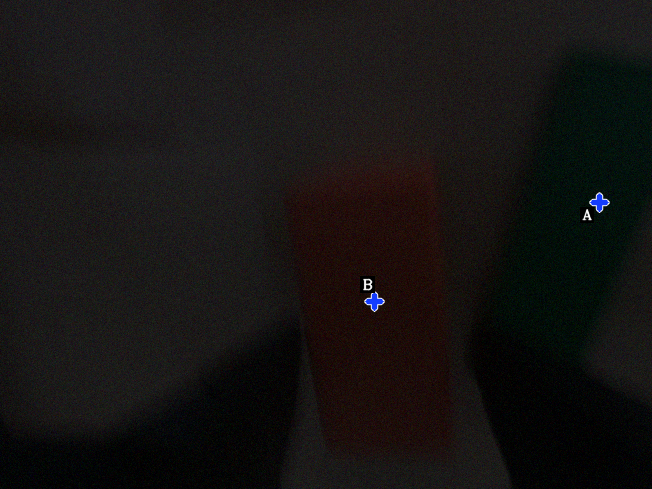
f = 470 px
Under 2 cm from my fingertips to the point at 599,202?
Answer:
No
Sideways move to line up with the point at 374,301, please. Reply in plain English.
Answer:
The sideways correction needed to align the end effector with the point at 374,301 is 0.6 cm left.
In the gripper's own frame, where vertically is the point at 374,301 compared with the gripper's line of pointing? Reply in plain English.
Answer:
To line the gripper up with the point at 374,301 in its own frame, it must move 1.8 cm up.
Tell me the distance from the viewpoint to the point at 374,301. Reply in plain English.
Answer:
The estimated depth of the point at 374,301 from the camera is 8.8 cm.
